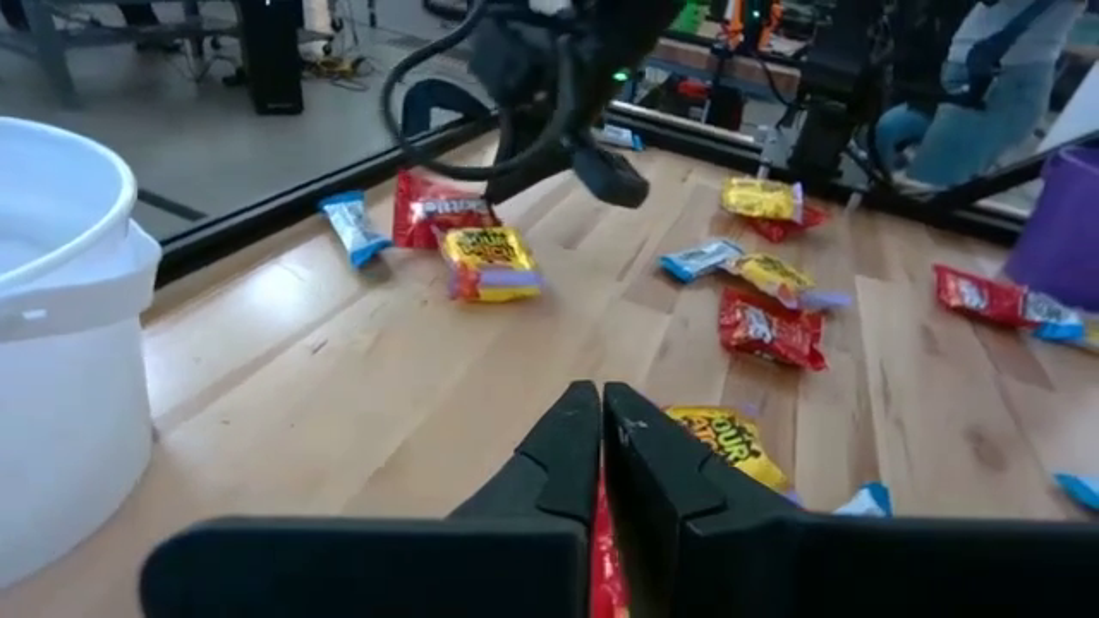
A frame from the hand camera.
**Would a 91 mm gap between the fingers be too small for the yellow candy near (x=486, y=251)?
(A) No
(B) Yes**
(A) No

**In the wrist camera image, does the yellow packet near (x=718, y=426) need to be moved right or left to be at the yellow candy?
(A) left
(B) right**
(A) left

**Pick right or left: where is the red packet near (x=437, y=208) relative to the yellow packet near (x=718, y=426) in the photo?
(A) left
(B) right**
(A) left

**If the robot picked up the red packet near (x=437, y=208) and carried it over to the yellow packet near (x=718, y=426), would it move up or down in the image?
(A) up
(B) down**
(B) down

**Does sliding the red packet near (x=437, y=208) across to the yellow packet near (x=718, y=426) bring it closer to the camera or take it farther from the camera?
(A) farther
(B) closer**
(B) closer

